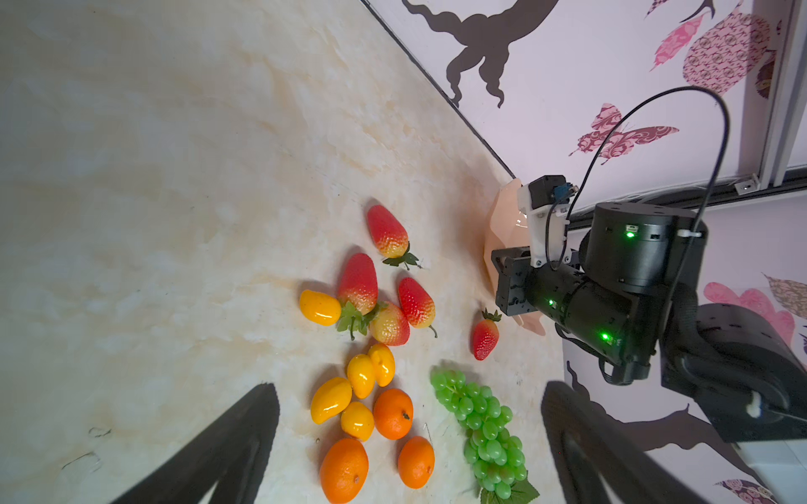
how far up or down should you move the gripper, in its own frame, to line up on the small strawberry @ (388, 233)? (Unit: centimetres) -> Down by 4.1 cm
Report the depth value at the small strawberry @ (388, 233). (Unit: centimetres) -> 30.3 cm
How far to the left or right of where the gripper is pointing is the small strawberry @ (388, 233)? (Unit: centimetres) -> Left by 1.9 cm
